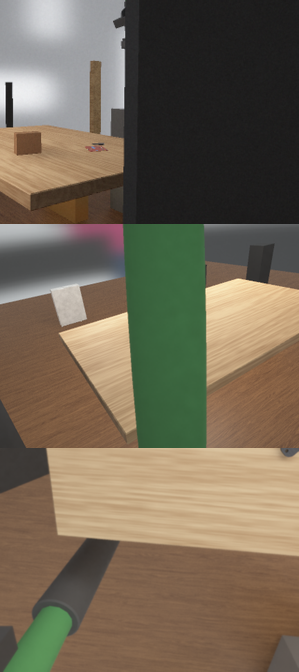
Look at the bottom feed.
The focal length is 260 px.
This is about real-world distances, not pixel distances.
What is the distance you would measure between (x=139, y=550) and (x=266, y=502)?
1.057 meters

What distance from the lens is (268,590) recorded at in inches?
56.29

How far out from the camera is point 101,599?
1.569m

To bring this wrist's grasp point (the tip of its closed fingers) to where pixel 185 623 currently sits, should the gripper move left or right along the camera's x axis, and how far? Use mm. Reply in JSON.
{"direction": "right", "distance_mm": 215}

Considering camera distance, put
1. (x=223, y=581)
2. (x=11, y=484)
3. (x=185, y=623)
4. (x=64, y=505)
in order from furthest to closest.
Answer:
(x=185, y=623) → (x=223, y=581) → (x=11, y=484) → (x=64, y=505)

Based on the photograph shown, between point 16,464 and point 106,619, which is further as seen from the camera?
point 106,619

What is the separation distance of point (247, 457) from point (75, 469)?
23.0 centimetres

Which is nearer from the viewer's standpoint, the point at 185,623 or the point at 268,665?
the point at 185,623

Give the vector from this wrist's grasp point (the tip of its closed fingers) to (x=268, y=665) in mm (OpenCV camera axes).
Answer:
(788, 676, 1617)

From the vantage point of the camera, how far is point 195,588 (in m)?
1.468

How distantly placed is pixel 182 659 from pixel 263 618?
2.010ft

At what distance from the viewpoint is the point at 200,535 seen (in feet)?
1.254

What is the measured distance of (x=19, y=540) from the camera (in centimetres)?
142.7

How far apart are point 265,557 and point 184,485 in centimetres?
113.6

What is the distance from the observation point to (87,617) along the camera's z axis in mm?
1651

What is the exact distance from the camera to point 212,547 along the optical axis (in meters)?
0.390

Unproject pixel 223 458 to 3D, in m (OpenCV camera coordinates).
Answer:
(0.096, -0.131, 0.329)

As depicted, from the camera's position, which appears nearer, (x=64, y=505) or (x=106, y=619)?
(x=64, y=505)

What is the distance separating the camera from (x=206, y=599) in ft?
4.915

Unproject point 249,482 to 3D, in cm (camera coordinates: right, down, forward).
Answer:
(13.3, -10.4, 34.0)

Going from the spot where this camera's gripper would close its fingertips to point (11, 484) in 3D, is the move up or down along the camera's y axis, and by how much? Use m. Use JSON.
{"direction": "up", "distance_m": 0.224}

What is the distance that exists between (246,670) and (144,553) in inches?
43.50

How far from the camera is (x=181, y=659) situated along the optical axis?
1753 millimetres

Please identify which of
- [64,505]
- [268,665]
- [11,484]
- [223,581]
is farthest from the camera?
[268,665]

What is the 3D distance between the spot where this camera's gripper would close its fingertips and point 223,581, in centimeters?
140.6

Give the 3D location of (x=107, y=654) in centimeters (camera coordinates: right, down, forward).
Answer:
(-29.8, 66.7, 180.0)

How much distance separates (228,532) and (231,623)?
132.1 cm
